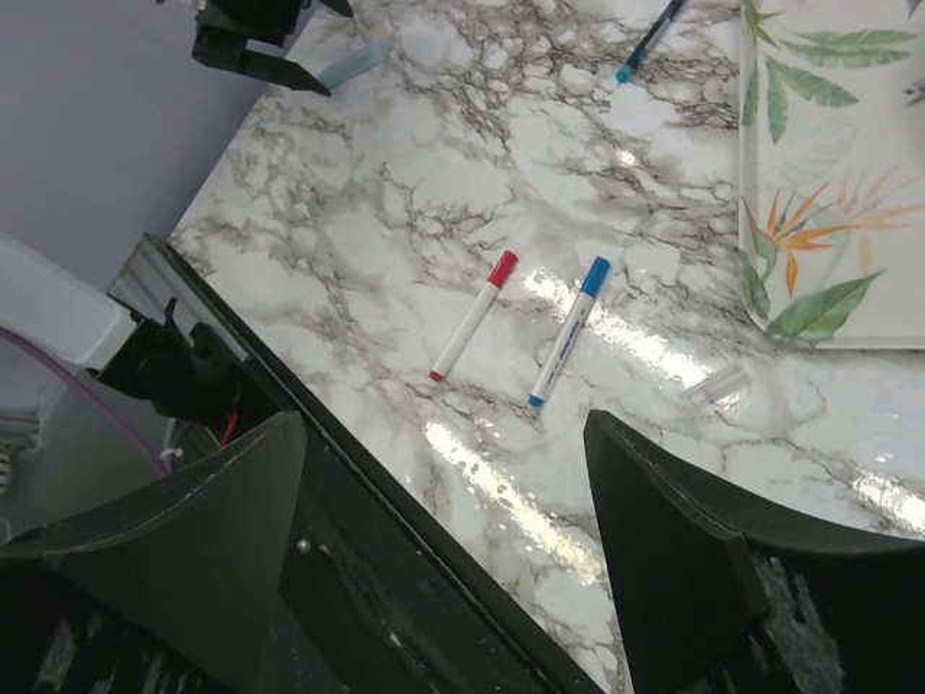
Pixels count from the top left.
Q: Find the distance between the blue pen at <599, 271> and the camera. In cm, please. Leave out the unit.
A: 43
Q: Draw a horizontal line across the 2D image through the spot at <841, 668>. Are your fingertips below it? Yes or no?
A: no
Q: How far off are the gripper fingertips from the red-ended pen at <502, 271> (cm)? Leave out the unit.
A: 33
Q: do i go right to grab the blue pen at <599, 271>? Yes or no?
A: yes
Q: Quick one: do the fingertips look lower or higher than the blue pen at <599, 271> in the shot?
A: lower
